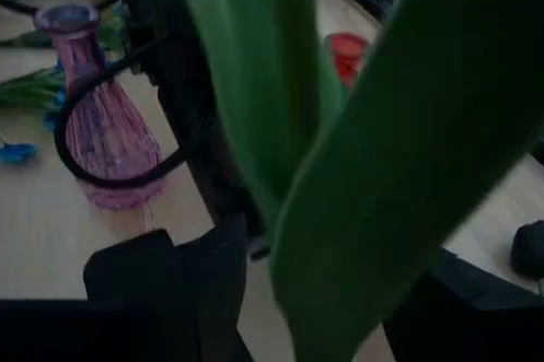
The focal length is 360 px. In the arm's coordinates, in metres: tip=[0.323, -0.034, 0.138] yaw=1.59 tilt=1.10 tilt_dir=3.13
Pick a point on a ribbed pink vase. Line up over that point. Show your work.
Ribbed pink vase: at (107, 132)
Spot straight below the gripper: (278, 358)
Error right in the picture ≈ -0.122 m
Error up in the picture ≈ 0.122 m
Picture right, in the arm's axes = (cos(yaw), sin(yaw)) = (cos(1.59), sin(1.59)) = (-0.019, 1.000)
Picture up, in the arm's axes = (-sin(yaw), cos(yaw)) = (-1.000, -0.019)
Move = error right * picture right + error up * picture up = -0.122 * (-0.019, 1.000) + 0.122 * (-1.000, -0.019) = (-0.120, -0.124) m
Target = tip + move = (0.323, -0.034) + (-0.120, -0.124) = (0.203, -0.158) m
Distance to move = sqrt((-0.120)^2 + (-0.124)^2) = 0.173 m
Lined up to begin with (within 0.02 m)? 0.173 >= 0.02, so no
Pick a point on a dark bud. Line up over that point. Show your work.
Dark bud: at (541, 252)
Spot straight below the gripper: (278, 358)
Error right in the picture ≈ 0.187 m
Error up in the picture ≈ 0.065 m
Picture right, in the arm's axes = (cos(yaw), sin(yaw)) = (cos(1.59), sin(1.59)) = (-0.019, 1.000)
Picture up, in the arm's axes = (-sin(yaw), cos(yaw)) = (-1.000, -0.019)
Move = error right * picture right + error up * picture up = 0.187 * (-0.019, 1.000) + 0.065 * (-1.000, -0.019) = (-0.069, 0.186) m
Target = tip + move = (0.323, -0.034) + (-0.069, 0.186) = (0.254, 0.152) m
Distance to move = sqrt((-0.069)^2 + 0.186^2) = 0.198 m
Lined up to begin with (within 0.02 m)? 0.198 >= 0.02, so no
